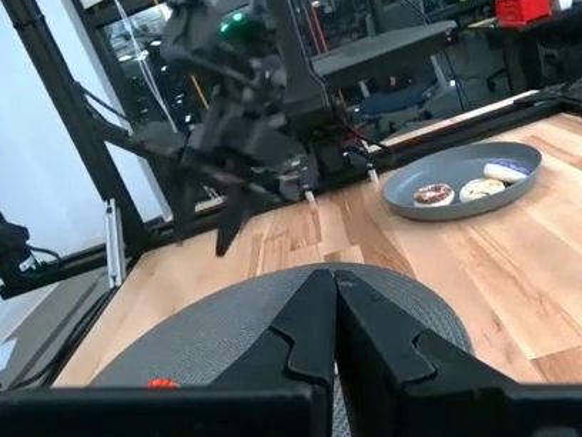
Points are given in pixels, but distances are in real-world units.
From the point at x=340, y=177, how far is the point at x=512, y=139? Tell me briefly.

26.3 centimeters

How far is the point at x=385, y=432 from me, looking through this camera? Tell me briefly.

6.7 centimeters or so.

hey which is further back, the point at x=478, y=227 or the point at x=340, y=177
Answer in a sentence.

The point at x=340, y=177 is deeper.

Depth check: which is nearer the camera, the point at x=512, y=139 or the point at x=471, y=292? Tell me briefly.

The point at x=471, y=292.

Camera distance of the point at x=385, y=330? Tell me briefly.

Maybe 7.4 centimeters.

